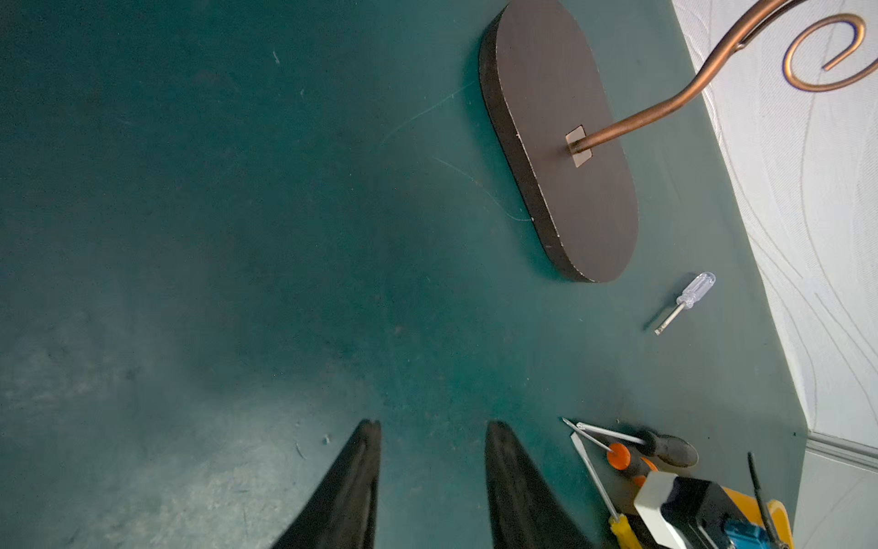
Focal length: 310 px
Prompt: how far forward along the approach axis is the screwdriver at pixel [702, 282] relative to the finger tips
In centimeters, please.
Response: 25.8

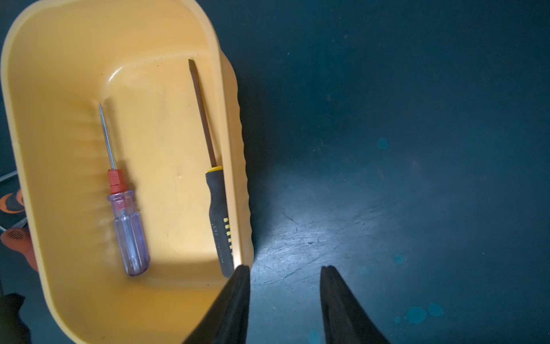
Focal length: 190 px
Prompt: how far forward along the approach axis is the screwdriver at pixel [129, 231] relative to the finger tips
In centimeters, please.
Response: 8.8

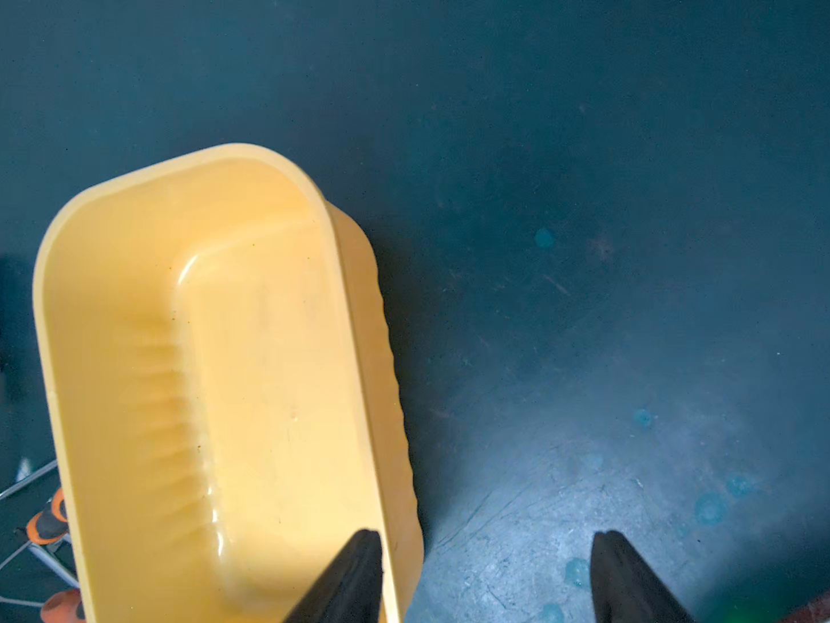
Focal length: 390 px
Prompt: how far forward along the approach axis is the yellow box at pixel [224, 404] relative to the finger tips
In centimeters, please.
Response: 14.2

